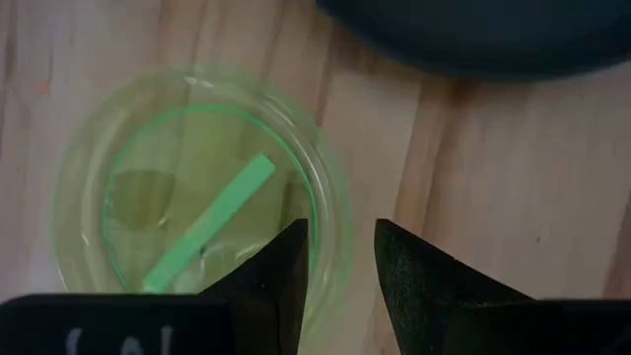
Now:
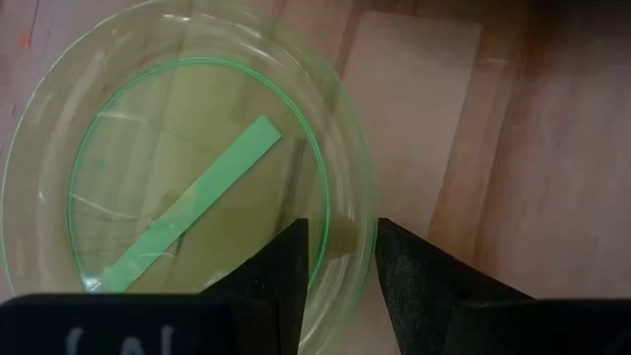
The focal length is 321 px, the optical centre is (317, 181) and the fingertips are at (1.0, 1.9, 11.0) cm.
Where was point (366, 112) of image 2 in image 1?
[339, 150]
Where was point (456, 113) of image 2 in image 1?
[405, 147]
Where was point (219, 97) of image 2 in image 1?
[224, 139]
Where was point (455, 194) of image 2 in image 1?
[406, 206]
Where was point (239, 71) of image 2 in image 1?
[239, 116]
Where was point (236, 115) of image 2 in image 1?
[238, 154]
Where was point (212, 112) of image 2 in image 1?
[219, 152]
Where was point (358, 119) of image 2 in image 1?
[334, 155]
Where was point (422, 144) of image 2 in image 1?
[381, 171]
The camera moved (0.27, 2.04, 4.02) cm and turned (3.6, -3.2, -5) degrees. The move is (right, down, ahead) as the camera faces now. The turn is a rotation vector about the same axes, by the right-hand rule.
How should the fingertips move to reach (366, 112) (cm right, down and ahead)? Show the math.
In image 1: (339, 150)
Lens distortion: small
Without the rotation = (339, 150) rotated by (-3.6, 3.2, 5) degrees = (359, 173)
Parallax in y = 173 - 112 = 61 px
Pixels from centre = 173 - 181 = -8 px
Depth = (focal length * move down - pixels from centre * move ahead) / parallax = (321 * 2.04 - (-8) * 4.02) / 61 = (654.84 - (-32.16)) / 61 = 687 / 61 = 11.3 cm
Right of the camera = (x - centre x) * depth / focal length = (366 - 317) * 11.3 / 321 = 1.7 cm
Down from the camera = (y - centre y) * depth / focal length = (112 - 181) * 11.3 / 321 = -2.4 cm
Offset = (right, down, depth) - fingertips = (1.7, -2.4, 11.3) - (1.0, 1.9, 11.0) = (0.7, -4.3, 0.3) cm
If I closed now, would that point be between the fingertips? no
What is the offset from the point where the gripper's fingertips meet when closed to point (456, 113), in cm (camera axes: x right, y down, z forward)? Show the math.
In image 1: (405, 147)
Lens distortion: small
Without the rotation = (405, 147) rotated by (-3.6, 3.2, 5) degrees = (426, 176)
Parallax in y = 176 - 113 = 63 px
Pixels from centre = 176 - 181 = -5 px
Depth = (focal length * move down - pixels from centre * move ahead) / parallax = (321 * 2.04 - (-5) * 4.02) / 63 = (654.84 - (-20.1)) / 63 = 674.94 / 63 = 10.7 cm
Right of the camera = (x - centre x) * depth / focal length = (456 - 317) * 10.7 / 321 = 4.6 cm
Down from the camera = (y - centre y) * depth / focal length = (113 - 181) * 10.7 / 321 = -2.3 cm
Offset = (right, down, depth) - fingertips = (4.6, -2.3, 10.7) - (1.0, 1.9, 11.0) = (3.6, -4.2, -0.3) cm
If I closed now, would that point be between the fingertips? no
